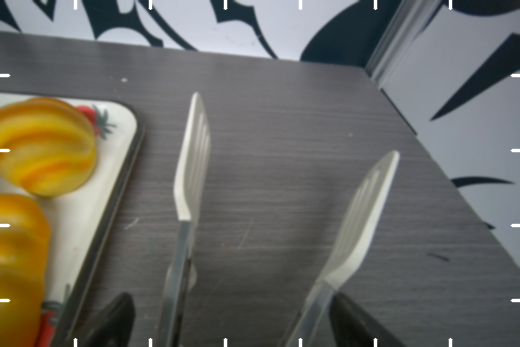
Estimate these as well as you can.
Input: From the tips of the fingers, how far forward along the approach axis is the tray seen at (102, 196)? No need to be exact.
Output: ~3 in
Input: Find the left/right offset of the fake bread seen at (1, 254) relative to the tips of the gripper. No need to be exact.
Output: left: 5 in
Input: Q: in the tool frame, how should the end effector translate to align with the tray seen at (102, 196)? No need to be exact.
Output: left: 4 in / up: 0 in
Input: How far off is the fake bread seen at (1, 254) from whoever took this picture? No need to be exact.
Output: ~4 in
